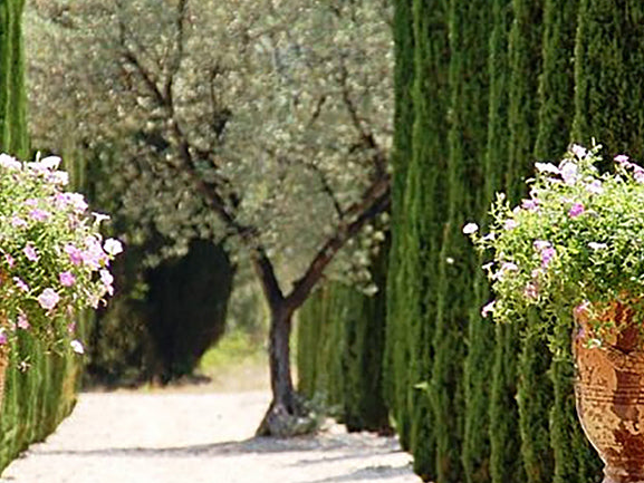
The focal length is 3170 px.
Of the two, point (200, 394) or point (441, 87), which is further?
point (200, 394)

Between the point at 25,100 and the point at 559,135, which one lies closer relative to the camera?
the point at 559,135

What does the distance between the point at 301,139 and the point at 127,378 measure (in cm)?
1691

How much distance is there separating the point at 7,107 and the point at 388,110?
9.89 metres

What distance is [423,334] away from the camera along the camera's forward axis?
87.0 feet

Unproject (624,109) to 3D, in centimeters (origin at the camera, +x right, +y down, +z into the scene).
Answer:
(152, -66, 1598)

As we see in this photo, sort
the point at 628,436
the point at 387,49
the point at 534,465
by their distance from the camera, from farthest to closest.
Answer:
the point at 387,49 → the point at 534,465 → the point at 628,436

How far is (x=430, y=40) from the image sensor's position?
84.4 feet

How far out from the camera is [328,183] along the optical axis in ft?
107

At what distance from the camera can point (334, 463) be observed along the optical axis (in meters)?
28.0

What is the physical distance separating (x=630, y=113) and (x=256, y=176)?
1619 cm

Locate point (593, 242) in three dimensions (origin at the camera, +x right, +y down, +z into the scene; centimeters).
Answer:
(107, 0, 1252)

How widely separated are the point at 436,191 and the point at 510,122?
6.20 metres

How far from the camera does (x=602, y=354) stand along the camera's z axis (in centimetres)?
1259

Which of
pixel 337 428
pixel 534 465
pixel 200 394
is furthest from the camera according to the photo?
pixel 200 394

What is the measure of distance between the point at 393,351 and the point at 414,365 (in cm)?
492

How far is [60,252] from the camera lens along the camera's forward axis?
1258 centimetres

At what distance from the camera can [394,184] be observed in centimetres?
2948

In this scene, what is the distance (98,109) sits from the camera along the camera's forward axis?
31149 millimetres

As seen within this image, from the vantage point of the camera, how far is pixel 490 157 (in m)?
20.3

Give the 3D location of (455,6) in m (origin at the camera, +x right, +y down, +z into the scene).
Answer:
(0.99, -1.74, 23.40)

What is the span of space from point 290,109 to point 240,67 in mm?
670

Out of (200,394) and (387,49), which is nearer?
(387,49)
